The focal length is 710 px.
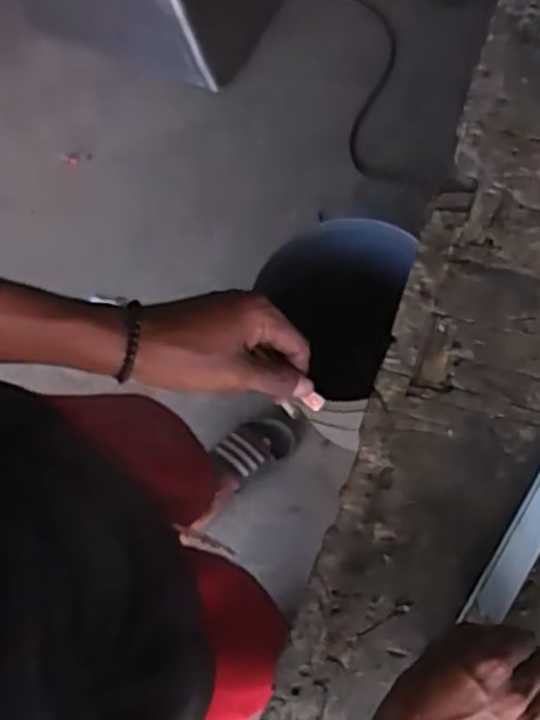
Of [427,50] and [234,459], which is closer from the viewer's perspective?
[234,459]

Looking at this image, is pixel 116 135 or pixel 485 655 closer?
pixel 485 655

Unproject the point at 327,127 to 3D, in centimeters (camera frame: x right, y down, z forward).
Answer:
(13.7, -50.0, 159.3)

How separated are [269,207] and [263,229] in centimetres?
4.9

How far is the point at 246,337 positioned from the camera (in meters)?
0.47

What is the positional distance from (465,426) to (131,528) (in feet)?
0.86

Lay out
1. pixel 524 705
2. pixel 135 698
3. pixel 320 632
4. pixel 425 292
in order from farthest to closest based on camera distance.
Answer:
pixel 425 292, pixel 320 632, pixel 135 698, pixel 524 705

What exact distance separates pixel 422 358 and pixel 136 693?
1.062 feet

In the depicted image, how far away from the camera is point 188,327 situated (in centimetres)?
46.3

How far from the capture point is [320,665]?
20.00 inches

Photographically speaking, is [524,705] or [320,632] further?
[320,632]

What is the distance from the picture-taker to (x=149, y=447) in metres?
0.70

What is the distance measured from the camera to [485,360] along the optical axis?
0.57 meters

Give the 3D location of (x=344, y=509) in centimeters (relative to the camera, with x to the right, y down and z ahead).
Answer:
(6.0, 12.0, 54.8)

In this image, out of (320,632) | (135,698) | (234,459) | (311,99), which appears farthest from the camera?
(311,99)

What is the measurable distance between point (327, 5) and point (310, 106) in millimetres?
224

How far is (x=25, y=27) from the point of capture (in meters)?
1.99

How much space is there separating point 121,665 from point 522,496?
11.97 inches

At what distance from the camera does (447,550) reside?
0.52 m

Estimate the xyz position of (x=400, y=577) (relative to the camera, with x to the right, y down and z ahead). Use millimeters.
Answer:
(100, 167, 520)

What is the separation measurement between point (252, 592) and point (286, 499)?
0.64m

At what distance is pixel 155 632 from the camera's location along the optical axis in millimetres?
481

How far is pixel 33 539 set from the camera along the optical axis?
1.302 feet
